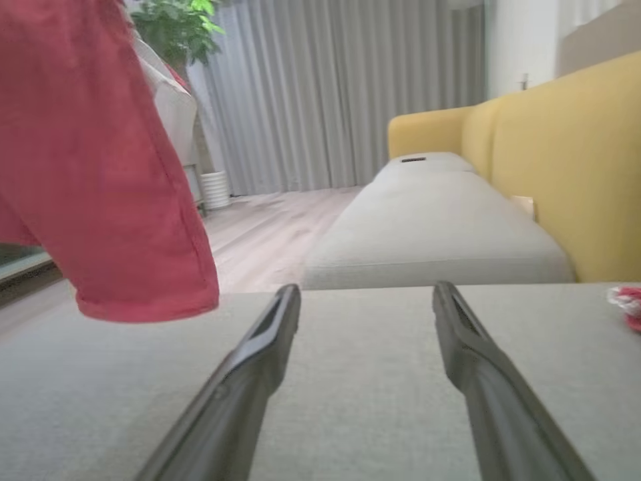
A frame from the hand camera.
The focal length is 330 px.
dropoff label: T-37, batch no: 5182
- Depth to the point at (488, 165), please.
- 154.8 cm
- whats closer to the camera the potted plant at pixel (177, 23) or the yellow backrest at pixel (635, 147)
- The yellow backrest
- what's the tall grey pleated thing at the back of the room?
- It's a curtain.
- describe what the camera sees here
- A two-jaw gripper faces a grey-seated sofa with a yellow back in a living room, with red fabric hanging at upper left and grey curtains and a plant behind.
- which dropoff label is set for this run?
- The dropoff label is T-37.
